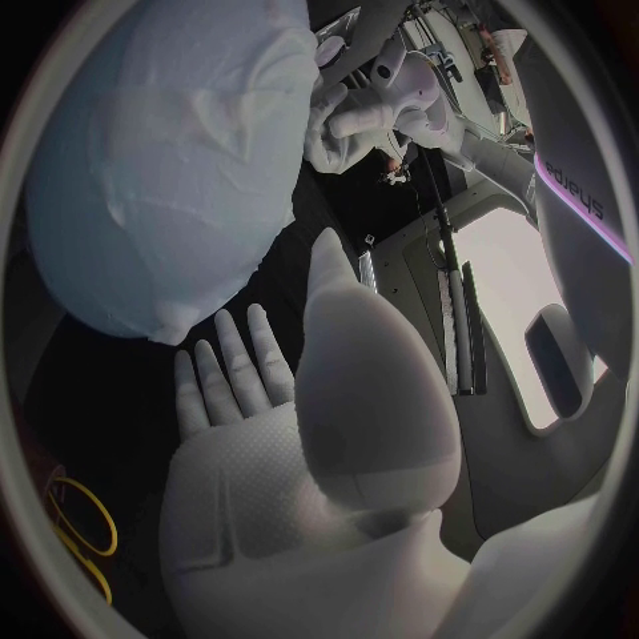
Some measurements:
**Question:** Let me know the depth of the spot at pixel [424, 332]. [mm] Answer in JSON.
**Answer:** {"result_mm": 1461}

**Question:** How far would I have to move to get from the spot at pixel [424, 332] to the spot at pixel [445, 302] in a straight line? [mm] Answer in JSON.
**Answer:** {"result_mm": 1114}

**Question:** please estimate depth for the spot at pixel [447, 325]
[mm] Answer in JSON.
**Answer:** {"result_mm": 487}

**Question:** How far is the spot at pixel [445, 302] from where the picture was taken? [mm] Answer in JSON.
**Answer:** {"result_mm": 510}

